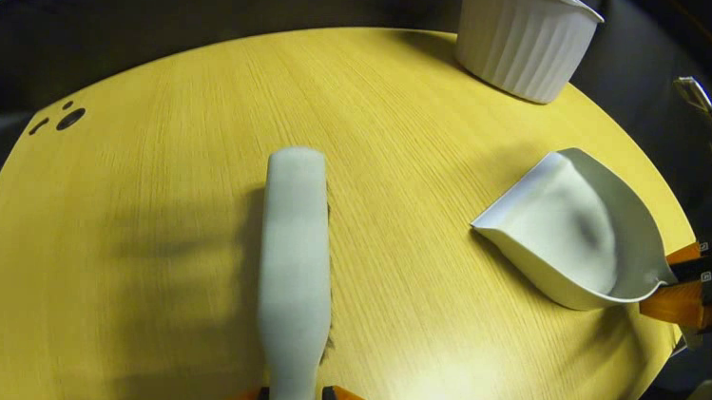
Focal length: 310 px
[INFO] camera depth of the spot at pixel [454, 159]: 24.4 centimetres
[INFO] the wooden table near [113, 288] observed depth: 13.8 centimetres
[INFO] line length the spot at pixel [454, 159] to the spot at pixel [512, 70]: 20.0 centimetres
[INFO] estimated depth of the spot at pixel [345, 220]: 19.2 centimetres
[INFO] the spot at pixel [138, 356] distance to camera: 11.6 centimetres
